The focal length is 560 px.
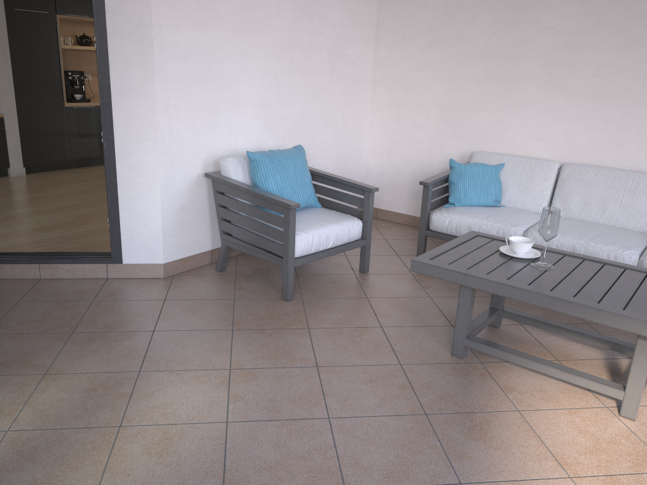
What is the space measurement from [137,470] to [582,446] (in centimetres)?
164

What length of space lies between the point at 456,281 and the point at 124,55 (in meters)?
2.21

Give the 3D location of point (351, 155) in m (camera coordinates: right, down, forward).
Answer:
(0.25, -0.77, 4.94)

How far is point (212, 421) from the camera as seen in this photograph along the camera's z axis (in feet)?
7.16

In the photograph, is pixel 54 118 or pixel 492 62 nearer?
pixel 492 62

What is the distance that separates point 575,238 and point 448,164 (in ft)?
4.88

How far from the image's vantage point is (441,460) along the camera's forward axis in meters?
2.02

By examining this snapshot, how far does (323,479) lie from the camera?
1.90 m

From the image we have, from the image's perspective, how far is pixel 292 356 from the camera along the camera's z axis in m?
2.69

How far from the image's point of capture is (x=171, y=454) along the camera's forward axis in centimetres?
199

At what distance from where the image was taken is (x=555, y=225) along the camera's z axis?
8.47ft

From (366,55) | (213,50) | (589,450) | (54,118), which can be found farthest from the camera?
(54,118)

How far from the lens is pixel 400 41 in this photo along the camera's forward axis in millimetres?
4718

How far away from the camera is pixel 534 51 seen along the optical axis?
4086 millimetres

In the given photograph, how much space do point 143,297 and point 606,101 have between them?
3.33 metres

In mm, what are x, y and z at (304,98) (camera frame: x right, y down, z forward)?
(-143, -1099, 4285)

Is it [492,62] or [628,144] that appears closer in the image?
[628,144]

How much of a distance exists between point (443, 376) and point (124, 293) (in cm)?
192

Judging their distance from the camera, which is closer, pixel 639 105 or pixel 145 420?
pixel 145 420

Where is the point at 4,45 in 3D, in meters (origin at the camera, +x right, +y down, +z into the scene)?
(-3.65, -2.26, 6.42)

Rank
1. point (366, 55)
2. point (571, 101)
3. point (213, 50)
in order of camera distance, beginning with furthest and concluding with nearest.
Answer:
point (366, 55) > point (571, 101) > point (213, 50)

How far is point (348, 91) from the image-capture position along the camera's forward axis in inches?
185

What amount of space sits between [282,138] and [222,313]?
1.60m
